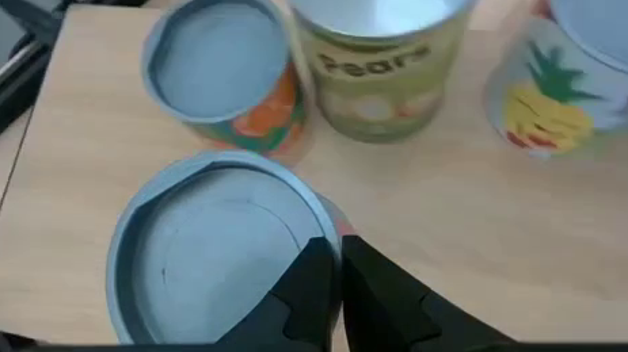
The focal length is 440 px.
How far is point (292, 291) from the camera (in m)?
0.07
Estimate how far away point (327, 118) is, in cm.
22.3
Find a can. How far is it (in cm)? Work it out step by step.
Location: (219, 72)
Endpoints: (153, 97), (290, 58)
Size in the image = √((290 − 153)² + (97 − 58)²) = 142 px
Physical size ≈ 5.8 cm
Distance from the camera = focal length × physical size ÷ size in the image = 440 × 5.8 ÷ 142 = 18.0 cm
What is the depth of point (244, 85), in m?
0.18
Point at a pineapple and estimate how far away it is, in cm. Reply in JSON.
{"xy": [548, 123], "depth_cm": 17.5}
